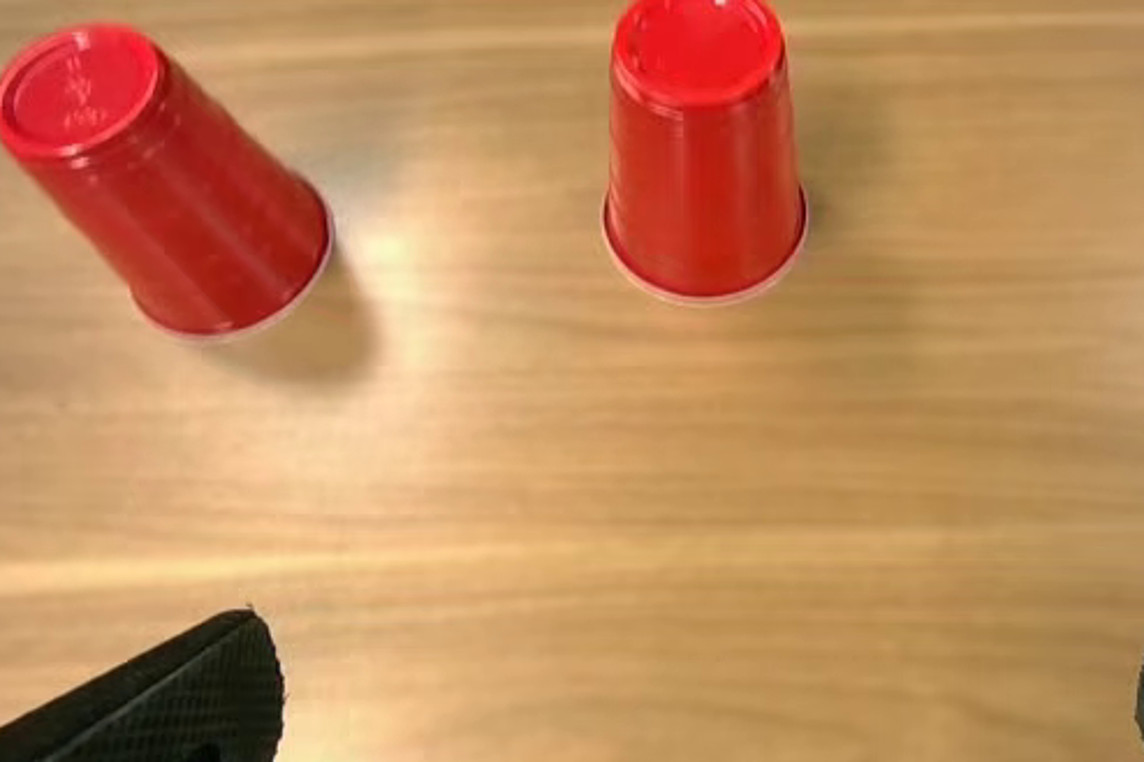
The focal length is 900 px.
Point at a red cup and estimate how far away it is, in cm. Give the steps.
Position in the image: (218, 237)
Opposite edges: (93, 242), (224, 111)
Size in the image = √((224 - 93)² + (242 - 111)²) = 185 px
True size ≈ 7.1 cm
Depth = focal length × true size / size in the image = 900 × 7.1 / 185 = 34.5 cm
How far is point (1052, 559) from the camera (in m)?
0.352
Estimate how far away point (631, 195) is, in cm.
36.6
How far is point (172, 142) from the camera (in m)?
0.331
